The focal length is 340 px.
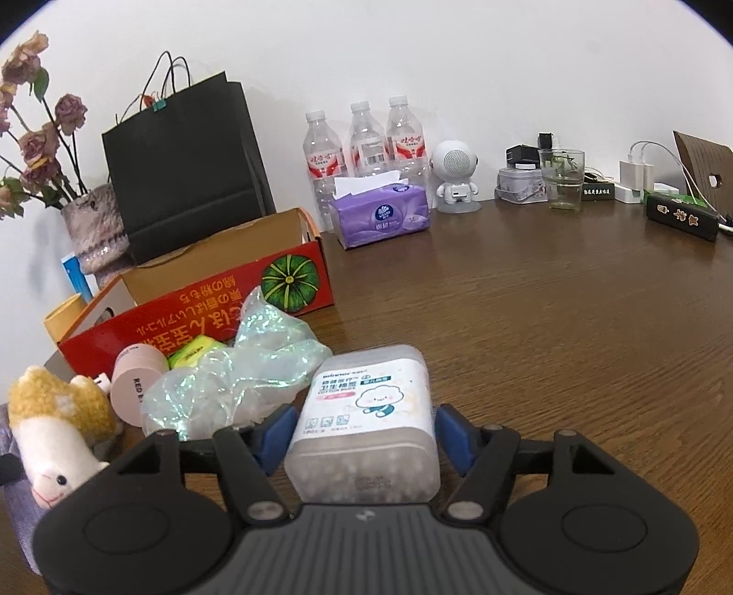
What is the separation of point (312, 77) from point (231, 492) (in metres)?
0.650

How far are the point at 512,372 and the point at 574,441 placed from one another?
0.147 metres

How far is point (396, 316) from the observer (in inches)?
12.11

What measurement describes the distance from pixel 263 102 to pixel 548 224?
1.745 ft

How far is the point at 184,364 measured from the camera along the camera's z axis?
26.6 cm

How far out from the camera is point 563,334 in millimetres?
237

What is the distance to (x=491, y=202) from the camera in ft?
2.004

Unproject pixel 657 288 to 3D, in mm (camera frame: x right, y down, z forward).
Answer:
(302, -44, 256)

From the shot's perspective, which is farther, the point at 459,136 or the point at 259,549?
the point at 459,136

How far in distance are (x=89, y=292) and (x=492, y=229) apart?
2.566 ft

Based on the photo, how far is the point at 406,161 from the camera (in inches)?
21.03

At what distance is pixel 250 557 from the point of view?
43 mm

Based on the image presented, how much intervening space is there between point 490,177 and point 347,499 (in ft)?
2.225

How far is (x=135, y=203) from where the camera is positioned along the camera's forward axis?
44.9cm

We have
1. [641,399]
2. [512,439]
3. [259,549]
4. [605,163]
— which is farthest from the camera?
[605,163]

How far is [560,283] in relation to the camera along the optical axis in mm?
302

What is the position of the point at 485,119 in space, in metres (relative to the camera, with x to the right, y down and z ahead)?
(0.234, -0.417, 0.549)

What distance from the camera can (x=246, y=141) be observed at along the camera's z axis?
455 mm

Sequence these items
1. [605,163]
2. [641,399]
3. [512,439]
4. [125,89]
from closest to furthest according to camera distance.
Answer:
[512,439], [641,399], [125,89], [605,163]

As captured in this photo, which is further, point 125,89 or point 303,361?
point 125,89

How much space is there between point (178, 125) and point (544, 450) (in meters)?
0.586

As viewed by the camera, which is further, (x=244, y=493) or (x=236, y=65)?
(x=236, y=65)

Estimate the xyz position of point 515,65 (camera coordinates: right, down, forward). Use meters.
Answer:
(0.300, -0.536, 0.482)
